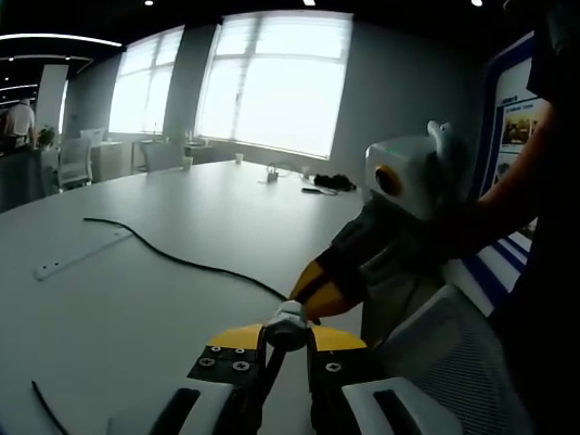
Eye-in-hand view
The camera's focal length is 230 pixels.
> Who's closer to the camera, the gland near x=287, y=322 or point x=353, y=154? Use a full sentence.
Looking at the gland near x=287, y=322 and point x=353, y=154, the camera sits closer to the gland near x=287, y=322.
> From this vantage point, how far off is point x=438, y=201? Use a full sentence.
From the viewpoint of this photo, point x=438, y=201 is 0.5 feet away.
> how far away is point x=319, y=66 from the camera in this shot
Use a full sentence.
From the lens, point x=319, y=66 is about 7.4 feet away.
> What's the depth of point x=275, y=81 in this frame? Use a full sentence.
The estimated depth of point x=275, y=81 from the camera is 8.1 feet.
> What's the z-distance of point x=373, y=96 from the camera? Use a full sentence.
The distance from the camera to point x=373, y=96 comes out to 6.8 feet.
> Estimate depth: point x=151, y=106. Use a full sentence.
From the viewpoint of this photo, point x=151, y=106 is 10.3 feet away.
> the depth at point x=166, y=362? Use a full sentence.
The photo places point x=166, y=362 at a depth of 0.7 feet.
